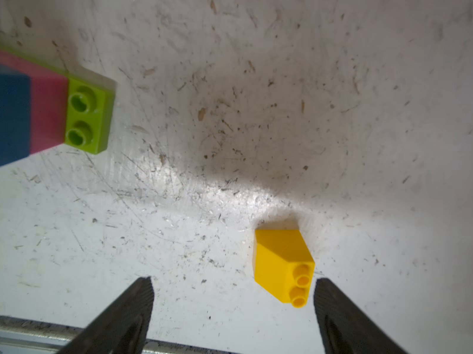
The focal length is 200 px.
**Question:** Suppose the wrist-camera picture is spun 180 degrees. Of the pink brick at [50, 84] or the yellow lego brick at [283, 261], which ends up closer to the image's top?
**Answer:** the yellow lego brick

**Question:** If a sideways scanning beam hits the lime green brick at [90, 98] after the yellow lego brick at [283, 261], is it travelling toward the right or left?
**Answer:** left

**Question:** If the yellow lego brick at [283, 261] and the lime green brick at [90, 98] swapped places, on which side of the yellow lego brick at [283, 261] would the lime green brick at [90, 98] then be in the image, left or right?
**Answer:** right

**Question:** In a top-to-bottom list of what's in the photo, would the yellow lego brick at [283, 261] be placed after the lime green brick at [90, 98]?
**Answer:** yes

